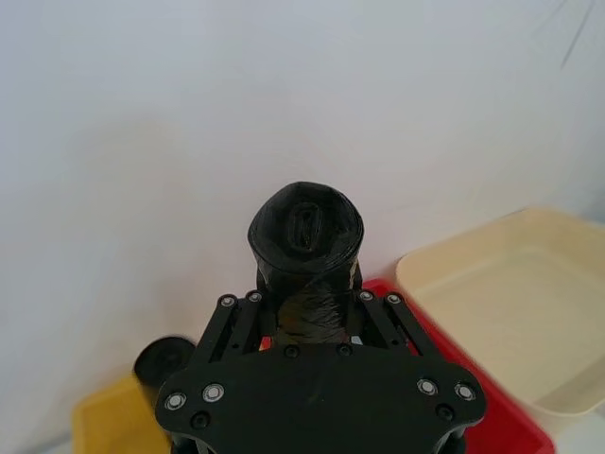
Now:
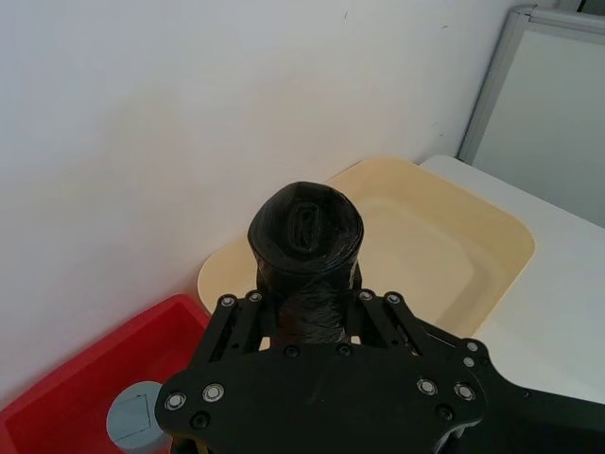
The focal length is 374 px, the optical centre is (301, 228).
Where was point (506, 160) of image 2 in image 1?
out of view
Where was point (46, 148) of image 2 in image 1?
[381, 123]
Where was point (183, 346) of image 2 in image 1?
hidden
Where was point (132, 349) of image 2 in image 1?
hidden
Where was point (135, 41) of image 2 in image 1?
[449, 62]
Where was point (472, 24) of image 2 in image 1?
out of view
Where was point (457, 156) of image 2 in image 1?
out of view
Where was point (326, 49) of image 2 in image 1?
[557, 87]
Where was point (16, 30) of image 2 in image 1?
[401, 47]
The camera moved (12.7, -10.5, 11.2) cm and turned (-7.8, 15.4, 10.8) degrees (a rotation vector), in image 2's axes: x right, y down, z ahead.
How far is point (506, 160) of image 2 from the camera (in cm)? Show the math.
Same point in image 1: out of view, so can't triangulate
Depth by eye ~ 86.4 cm
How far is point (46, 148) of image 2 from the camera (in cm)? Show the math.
Same point in image 1: (381, 123)
Lens distortion: small
With the camera's turn undone = (381, 123) rotated by (7.8, -15.4, -10.8) degrees = (254, 63)
Disparity in x = 254 - 46 = 208 px
Pixels from centre = 254 - 301 = -47 px
Depth = (focal length * move right - pixels from centre * move ahead) / disparity = (374 * 12.7 - (-47) * 11.2) / 208 = (4749.8 - (-526.4)) / 208 = 5276.2 / 208 = 25.4 cm
